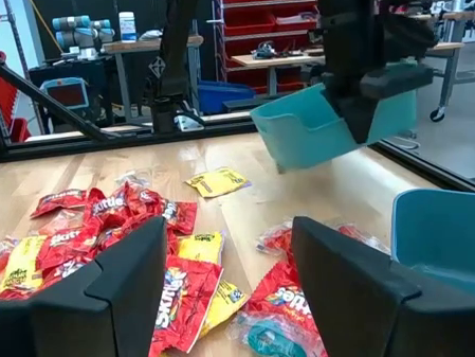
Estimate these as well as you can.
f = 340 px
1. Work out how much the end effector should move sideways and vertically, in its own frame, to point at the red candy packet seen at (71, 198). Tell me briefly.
Go 7.9 inches to the left and 6.4 inches down.
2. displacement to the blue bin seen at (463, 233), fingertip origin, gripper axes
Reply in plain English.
8.6 inches to the right, 3.9 inches down and 6.3 inches forward in the hand's frame.
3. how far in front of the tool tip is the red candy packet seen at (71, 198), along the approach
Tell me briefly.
The red candy packet seen at (71, 198): 14.3 inches.
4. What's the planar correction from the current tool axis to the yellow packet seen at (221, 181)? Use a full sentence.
The gripper should go 0.9 inches to the right and 5.9 inches down.
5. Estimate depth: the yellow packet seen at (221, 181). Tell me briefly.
21.0 inches.
